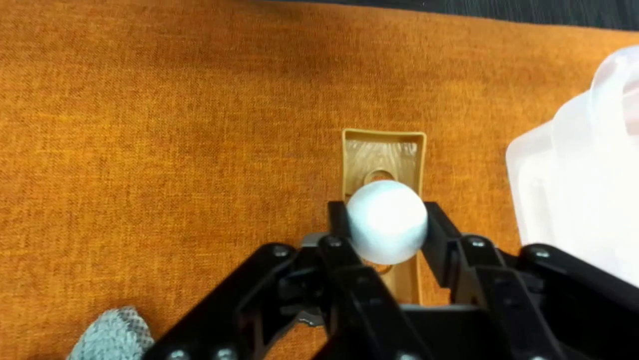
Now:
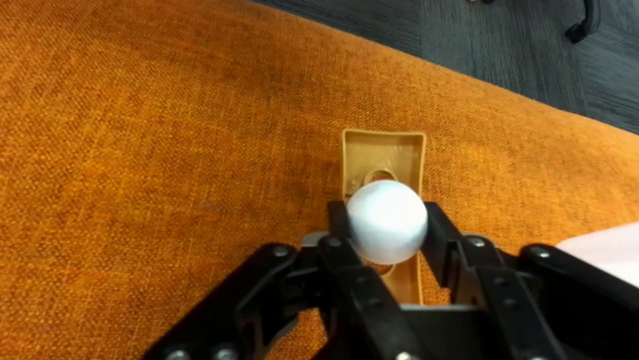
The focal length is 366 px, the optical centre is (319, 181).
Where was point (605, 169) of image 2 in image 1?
[568, 76]
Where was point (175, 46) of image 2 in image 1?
[251, 58]
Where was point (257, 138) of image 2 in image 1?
[310, 106]
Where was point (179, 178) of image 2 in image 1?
[272, 138]
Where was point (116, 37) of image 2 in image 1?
[219, 61]
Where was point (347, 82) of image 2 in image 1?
[361, 55]
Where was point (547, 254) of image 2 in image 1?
on the gripper
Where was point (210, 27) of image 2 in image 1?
[268, 38]
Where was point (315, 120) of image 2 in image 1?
[344, 87]
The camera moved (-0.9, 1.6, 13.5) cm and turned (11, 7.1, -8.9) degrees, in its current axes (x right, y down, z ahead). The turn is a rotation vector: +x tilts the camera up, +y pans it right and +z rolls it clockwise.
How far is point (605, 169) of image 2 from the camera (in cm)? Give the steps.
Same point in image 1: (568, 76)
Lens distortion: small
Without the rotation = (568, 76) rotated by (-11, -7.1, 8.9) degrees = (508, 186)
Shift in x = 508 - 605 = -97 px
Pixels from centre = 508 - 319 = 189 px
Depth = (focal length * move right - pixels from centre * move ahead) / shift = (366 * (-0.9) - 189 * 13.5) / (-97) = (-329.4 - 2551.5) / (-97) = -2880.9 / (-97) = 29.7 cm
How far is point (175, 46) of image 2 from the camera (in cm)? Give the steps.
Same point in image 1: (251, 58)
Lens distortion: small
Without the rotation = (251, 58) rotated by (-11, -7.1, 8.9) degrees = (222, 118)
Shift in y = 118 - 46 = 72 px
Pixels from centre = 118 - 181 = -63 px
Depth = (focal length * move down - pixels from centre * move ahead) / shift = (366 * 1.6 - (-63) * 13.5) / 72 = (585.6 - (-850.5)) / 72 = 1436.1 / 72 = 19.9 cm
